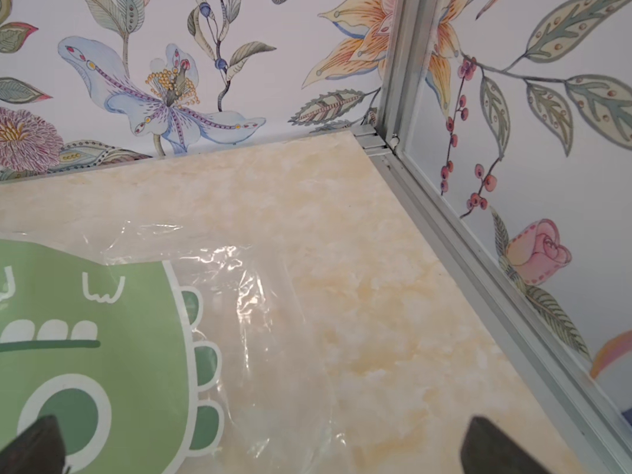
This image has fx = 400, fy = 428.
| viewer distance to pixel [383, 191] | 43.4 cm. |
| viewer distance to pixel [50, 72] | 38.5 cm. |
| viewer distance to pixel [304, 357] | 29.5 cm. |
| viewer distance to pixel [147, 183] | 42.1 cm. |
